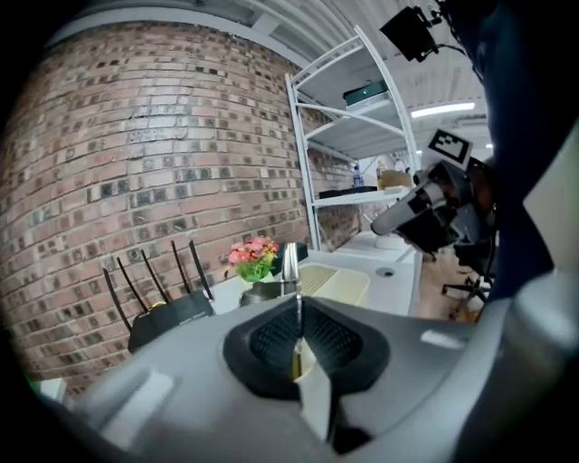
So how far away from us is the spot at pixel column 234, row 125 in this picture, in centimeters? ~51.3 centimeters
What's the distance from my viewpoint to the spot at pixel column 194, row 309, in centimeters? ~28.2 centimeters
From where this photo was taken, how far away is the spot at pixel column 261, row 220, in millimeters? ~642 millimeters
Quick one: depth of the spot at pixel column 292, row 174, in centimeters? ~76.7 centimeters
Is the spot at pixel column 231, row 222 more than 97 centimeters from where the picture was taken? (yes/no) no
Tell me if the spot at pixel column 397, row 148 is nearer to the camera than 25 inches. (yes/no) no
